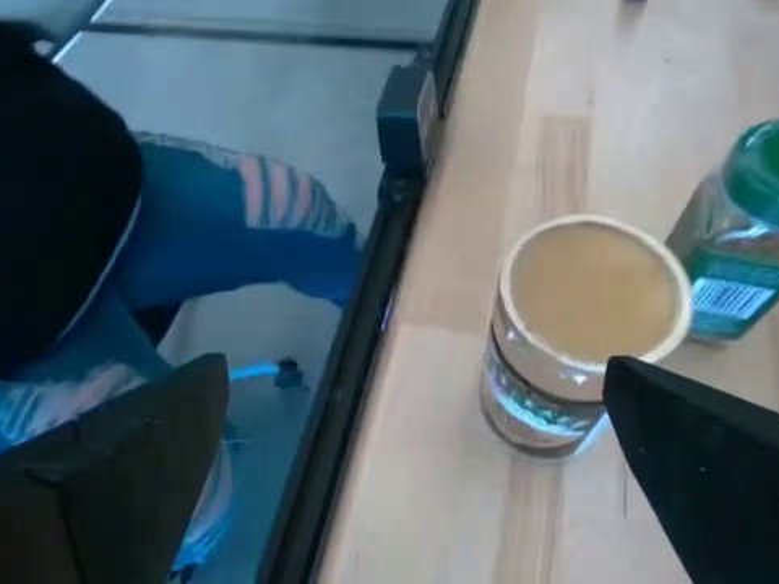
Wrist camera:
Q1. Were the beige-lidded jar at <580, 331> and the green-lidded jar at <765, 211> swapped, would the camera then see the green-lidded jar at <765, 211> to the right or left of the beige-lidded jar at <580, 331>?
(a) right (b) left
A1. b

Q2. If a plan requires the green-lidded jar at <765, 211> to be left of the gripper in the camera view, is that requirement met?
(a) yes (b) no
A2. b

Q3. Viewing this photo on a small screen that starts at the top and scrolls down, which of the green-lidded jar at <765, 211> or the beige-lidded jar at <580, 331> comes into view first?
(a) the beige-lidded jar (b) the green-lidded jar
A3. b

